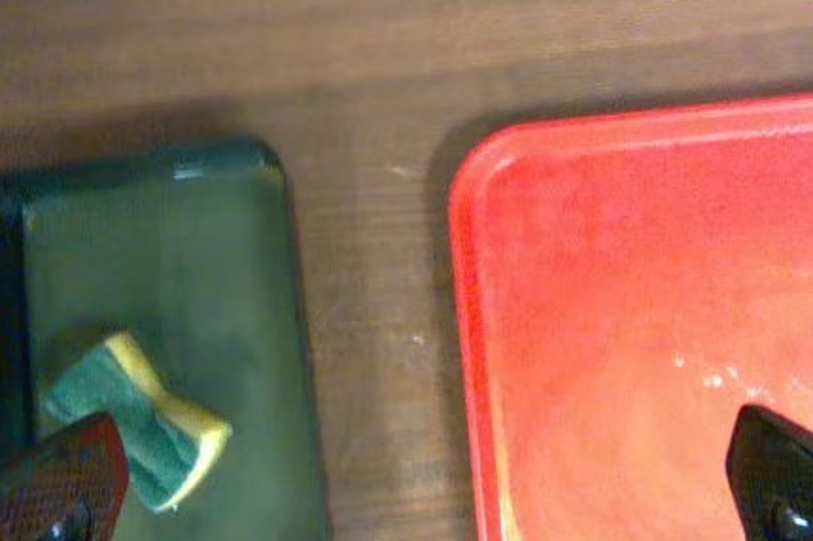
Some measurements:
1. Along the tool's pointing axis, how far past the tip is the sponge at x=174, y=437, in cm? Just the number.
17.2
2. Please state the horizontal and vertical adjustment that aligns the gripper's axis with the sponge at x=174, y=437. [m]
0.136 left, 0.174 down
